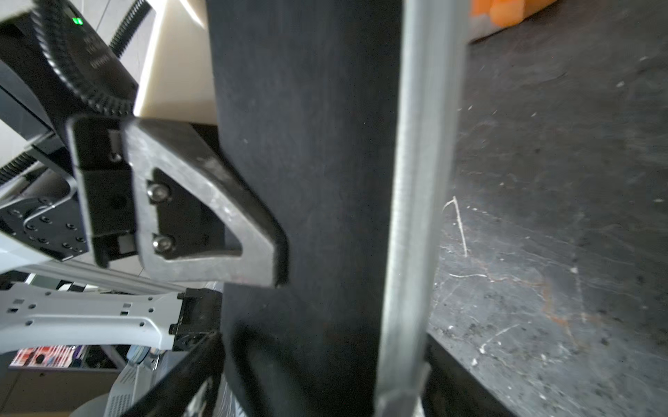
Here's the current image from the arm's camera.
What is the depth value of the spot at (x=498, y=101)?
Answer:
Depth: 28.9 cm.
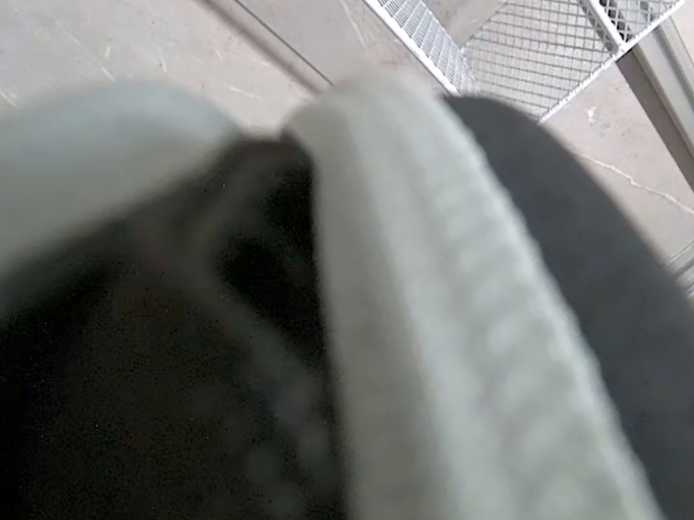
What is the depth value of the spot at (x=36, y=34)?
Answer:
Depth: 42.5 cm.
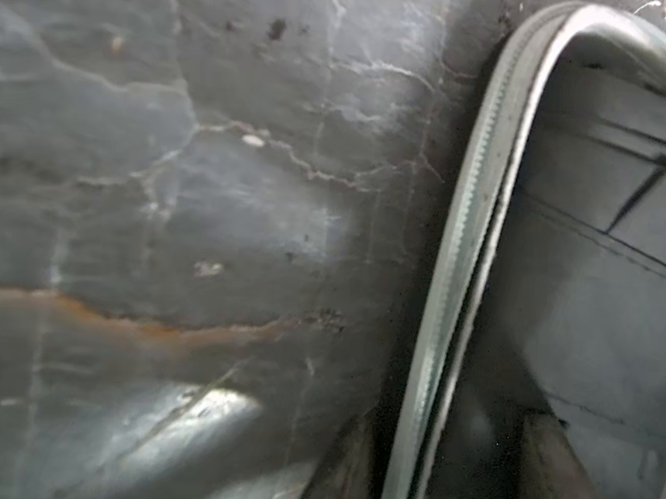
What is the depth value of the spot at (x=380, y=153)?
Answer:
Depth: 9.2 cm.
